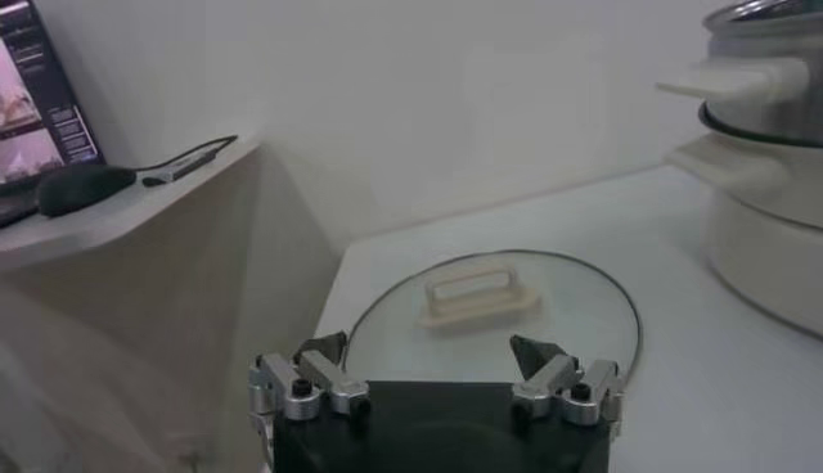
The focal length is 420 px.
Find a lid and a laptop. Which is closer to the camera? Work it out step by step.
Lid: pixel (432, 332), depth: about 43.3 cm
Laptop: pixel (46, 140), depth: about 59.6 cm
Compare the depths: 43.3 < 59.6
Answer: lid
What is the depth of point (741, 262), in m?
0.338
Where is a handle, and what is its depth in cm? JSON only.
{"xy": [769, 81], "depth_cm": 24.4}
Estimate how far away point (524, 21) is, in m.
0.556
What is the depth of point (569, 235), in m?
0.526
